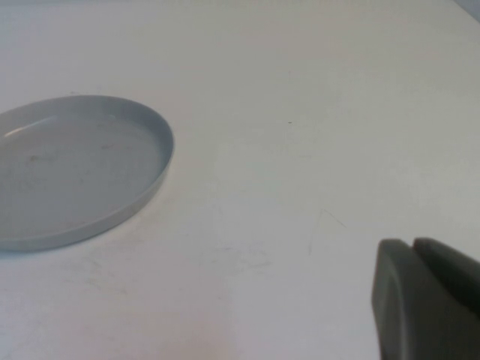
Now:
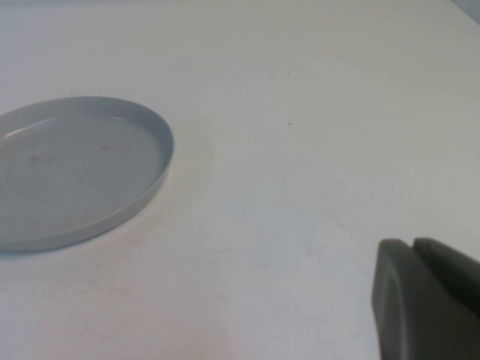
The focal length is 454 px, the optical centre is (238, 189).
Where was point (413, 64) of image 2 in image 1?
[413, 64]
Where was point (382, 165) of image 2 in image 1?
[382, 165]
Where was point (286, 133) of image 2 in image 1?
[286, 132]
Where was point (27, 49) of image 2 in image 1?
[27, 49]
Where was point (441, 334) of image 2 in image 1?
on the gripper
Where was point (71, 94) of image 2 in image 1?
[71, 94]
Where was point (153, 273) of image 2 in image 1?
[152, 272]
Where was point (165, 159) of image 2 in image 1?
[164, 158]
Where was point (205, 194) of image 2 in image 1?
[204, 194]
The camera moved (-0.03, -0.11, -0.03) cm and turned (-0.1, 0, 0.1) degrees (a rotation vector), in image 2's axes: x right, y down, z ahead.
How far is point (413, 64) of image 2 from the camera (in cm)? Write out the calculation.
Match in image 1: (413, 64)
Lens distortion: small
Without the rotation = (413, 64) rotated by (0.1, 0, -0.1) degrees = (413, 63)
Shift in y = 63 - 64 = -1 px, too small to triangulate
Depth by eye ~ 58.4 cm
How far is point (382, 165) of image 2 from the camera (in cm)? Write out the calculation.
Match in image 1: (382, 165)
Lens distortion: small
Without the rotation = (382, 165) rotated by (0.1, 0, -0.1) degrees = (382, 164)
Shift in y = 164 - 165 = -1 px, too small to triangulate
Depth by eye ~ 42.7 cm
